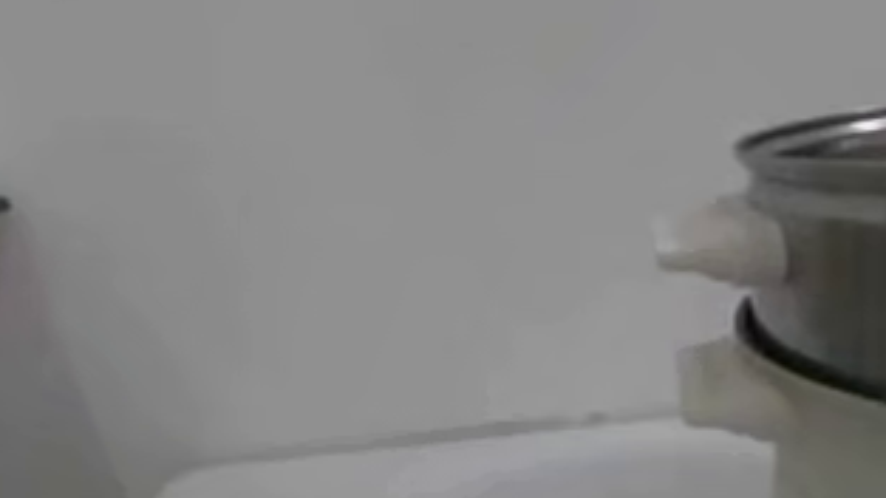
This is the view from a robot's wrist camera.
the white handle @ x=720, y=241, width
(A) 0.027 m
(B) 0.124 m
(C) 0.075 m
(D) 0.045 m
(D) 0.045 m
